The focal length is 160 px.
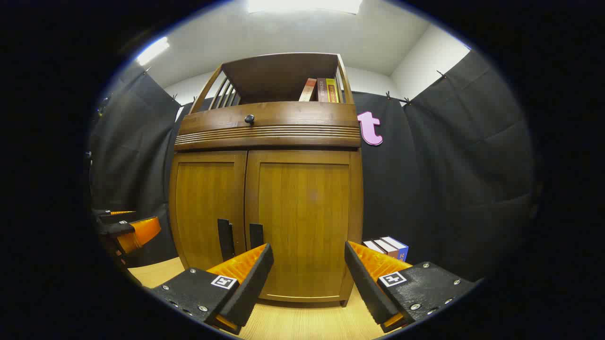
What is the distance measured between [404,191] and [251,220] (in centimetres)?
93.6

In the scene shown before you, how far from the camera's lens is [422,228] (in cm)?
75.6

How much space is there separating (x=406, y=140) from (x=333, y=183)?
91.5 cm

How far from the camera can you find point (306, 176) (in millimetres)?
359

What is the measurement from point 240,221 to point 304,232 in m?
0.17

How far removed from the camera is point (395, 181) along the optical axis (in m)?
0.86

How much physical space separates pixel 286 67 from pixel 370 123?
0.68 metres

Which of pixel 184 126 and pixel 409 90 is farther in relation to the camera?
pixel 409 90

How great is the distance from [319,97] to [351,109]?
23.7 cm

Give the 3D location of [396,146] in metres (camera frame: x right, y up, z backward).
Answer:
(0.640, 0.214, -0.896)

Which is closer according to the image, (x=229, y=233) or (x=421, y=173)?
(x=229, y=233)

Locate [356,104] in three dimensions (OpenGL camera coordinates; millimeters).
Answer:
(382, 586, -966)

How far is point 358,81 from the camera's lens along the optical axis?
4.931 ft

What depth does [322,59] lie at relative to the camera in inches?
20.26

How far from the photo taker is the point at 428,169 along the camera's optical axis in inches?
31.56

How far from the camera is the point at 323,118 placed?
15.00 inches

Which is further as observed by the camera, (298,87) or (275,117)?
(298,87)

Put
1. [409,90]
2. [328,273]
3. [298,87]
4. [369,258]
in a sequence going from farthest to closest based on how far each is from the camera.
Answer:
[409,90] → [298,87] → [328,273] → [369,258]

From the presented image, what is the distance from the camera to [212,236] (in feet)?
1.13

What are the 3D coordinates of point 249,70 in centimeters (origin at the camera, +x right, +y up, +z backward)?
(-29.3, 62.7, -59.0)

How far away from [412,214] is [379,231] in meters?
0.28

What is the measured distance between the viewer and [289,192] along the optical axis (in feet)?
1.16

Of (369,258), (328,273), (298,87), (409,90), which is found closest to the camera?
(369,258)
